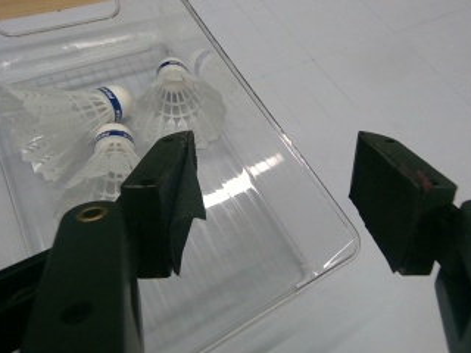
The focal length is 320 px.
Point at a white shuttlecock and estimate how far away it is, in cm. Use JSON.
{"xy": [180, 106], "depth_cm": 25.5}
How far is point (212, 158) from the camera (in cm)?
24.6
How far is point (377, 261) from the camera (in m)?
0.23
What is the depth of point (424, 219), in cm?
7.9
